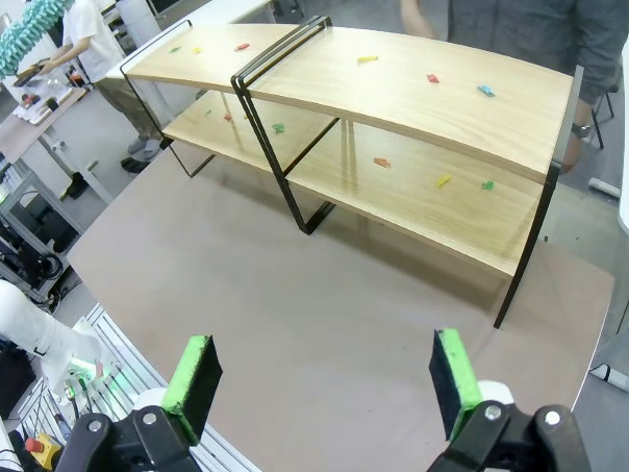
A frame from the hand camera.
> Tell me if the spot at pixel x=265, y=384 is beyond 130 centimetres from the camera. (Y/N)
N
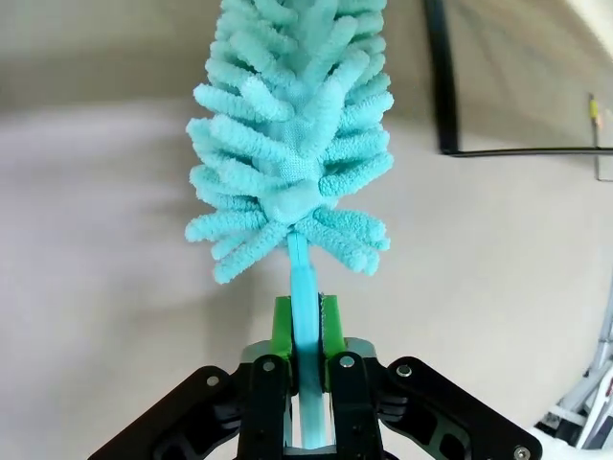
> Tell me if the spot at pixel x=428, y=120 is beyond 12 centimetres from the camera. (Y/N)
Y
